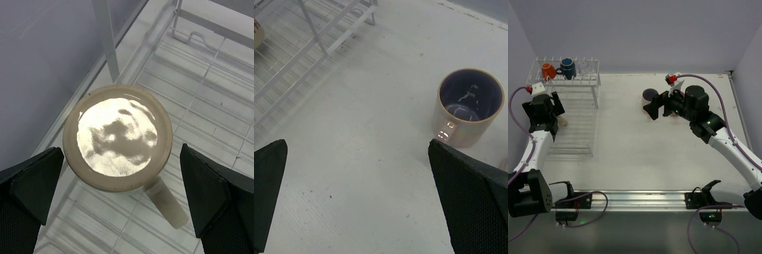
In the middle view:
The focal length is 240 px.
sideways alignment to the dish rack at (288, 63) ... 0.122 m left.
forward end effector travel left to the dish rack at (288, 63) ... 0.258 m.
